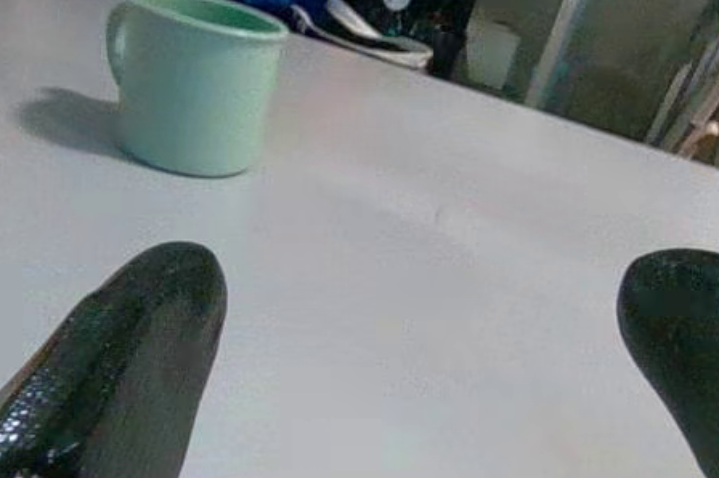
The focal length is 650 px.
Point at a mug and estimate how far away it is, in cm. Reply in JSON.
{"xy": [191, 55], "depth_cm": 30.7}
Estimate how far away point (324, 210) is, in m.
0.342
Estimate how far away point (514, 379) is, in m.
0.253
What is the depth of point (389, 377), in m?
0.233
